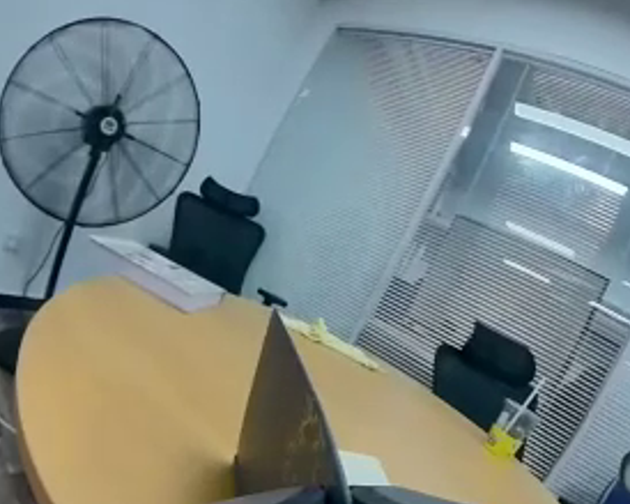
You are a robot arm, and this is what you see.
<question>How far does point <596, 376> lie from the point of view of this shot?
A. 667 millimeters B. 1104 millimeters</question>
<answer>B</answer>
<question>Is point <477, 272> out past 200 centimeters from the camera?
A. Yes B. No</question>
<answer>B</answer>
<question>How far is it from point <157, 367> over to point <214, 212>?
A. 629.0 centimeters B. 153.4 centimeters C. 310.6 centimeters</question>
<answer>B</answer>
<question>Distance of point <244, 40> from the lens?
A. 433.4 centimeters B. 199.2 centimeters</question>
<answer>B</answer>
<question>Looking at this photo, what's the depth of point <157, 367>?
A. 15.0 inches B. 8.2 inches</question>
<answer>A</answer>
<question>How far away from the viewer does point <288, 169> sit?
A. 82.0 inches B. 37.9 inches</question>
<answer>A</answer>
